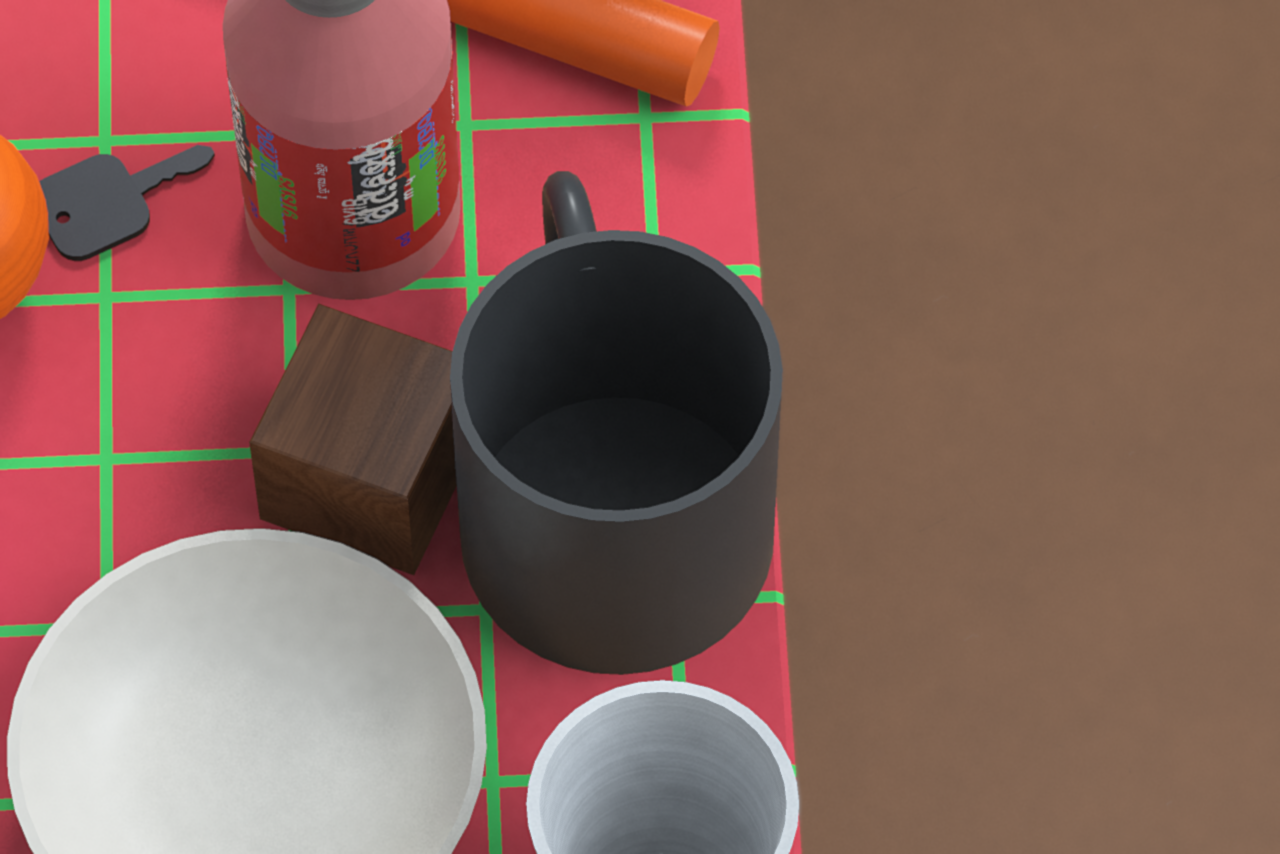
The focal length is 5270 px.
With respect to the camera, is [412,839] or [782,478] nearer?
[412,839]

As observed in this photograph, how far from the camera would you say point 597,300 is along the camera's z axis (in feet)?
4.44

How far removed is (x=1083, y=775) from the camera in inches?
93.88

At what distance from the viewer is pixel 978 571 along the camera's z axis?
2.43m

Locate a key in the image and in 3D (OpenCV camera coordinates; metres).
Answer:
(108,200), at (-0.144, -0.061, 1.431)

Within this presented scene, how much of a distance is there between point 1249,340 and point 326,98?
1213 millimetres

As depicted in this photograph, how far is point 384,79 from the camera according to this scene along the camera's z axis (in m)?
1.34

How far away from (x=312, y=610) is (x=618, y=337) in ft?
0.35

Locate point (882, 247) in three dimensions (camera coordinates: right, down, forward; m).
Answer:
(0.116, -0.086, 2.515)

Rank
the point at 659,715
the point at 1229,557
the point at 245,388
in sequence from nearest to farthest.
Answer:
the point at 659,715
the point at 245,388
the point at 1229,557

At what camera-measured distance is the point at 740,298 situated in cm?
132.2

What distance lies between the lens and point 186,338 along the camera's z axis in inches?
55.66

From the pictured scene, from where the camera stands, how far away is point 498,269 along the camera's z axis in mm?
1424

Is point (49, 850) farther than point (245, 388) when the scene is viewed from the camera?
No

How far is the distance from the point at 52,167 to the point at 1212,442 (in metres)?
1.11

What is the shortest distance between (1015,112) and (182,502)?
1212 mm

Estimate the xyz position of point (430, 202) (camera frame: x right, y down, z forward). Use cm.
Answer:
(-5.5, -5.9, 139.5)

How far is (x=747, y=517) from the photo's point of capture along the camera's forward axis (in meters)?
1.32
